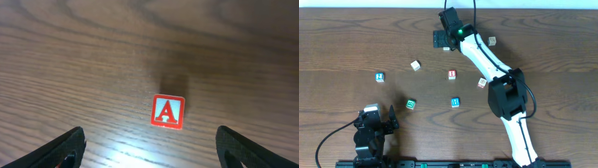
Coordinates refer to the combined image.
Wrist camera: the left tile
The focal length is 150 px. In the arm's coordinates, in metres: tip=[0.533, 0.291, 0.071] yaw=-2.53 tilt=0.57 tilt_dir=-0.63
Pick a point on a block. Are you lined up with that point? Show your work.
Block: at (167, 111)
Where the gripper would land: (158, 126)
Error right in the picture ≈ 0.009 m
Error up in the picture ≈ 0.014 m
Picture right, in the arm's axes = (cos(yaw), sin(yaw)) = (cos(-2.53), sin(-2.53)) = (-0.819, -0.574)
Picture up, in the arm's axes = (-sin(yaw), cos(yaw)) = (0.574, -0.819)
Move = error right × picture right + error up × picture up = 0.009 × (-0.819, -0.574) + 0.014 × (0.574, -0.819) = (0.001, -0.017) m
Goal = tip + move = (0.533, 0.291) + (0.001, -0.017) = (0.534, 0.274) m
Length of the move = √(0.001² + (-0.017)²) = 0.017 m
Lined up (within 0.02 m)? 0.017 < 0.02, so yes
